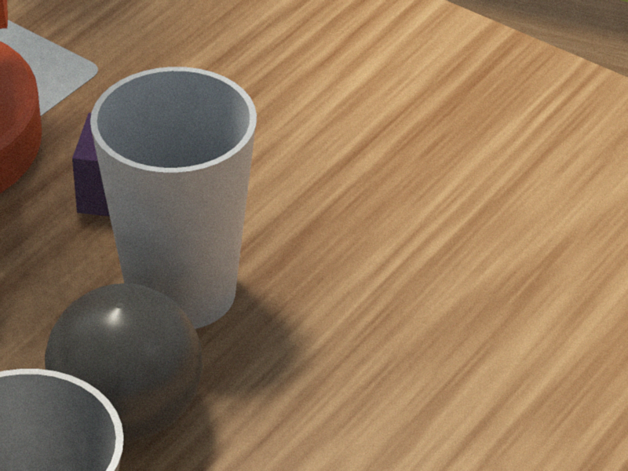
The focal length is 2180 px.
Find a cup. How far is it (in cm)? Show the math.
Position in the image: (181, 206)
Edges: (103, 187), (246, 204)
Size in the image = sqrt((246 - 103)^2 + (204 - 187)^2) = 144 px
Real size: about 6.8 cm
Distance from the camera = focal length * real size / size in the image = 2180 * 6.8 / 144 = 102.9 cm
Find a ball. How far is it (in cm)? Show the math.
Position in the image: (130, 354)
Edges: (73, 301), (188, 407)
Size in the image = sqrt((188 - 73)^2 + (407 - 301)^2) = 156 px
Real size: about 7.1 cm
Distance from the camera = focal length * real size / size in the image = 2180 * 7.1 / 156 = 99.2 cm
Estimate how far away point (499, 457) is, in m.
1.007
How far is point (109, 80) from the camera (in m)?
1.210
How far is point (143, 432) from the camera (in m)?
0.984
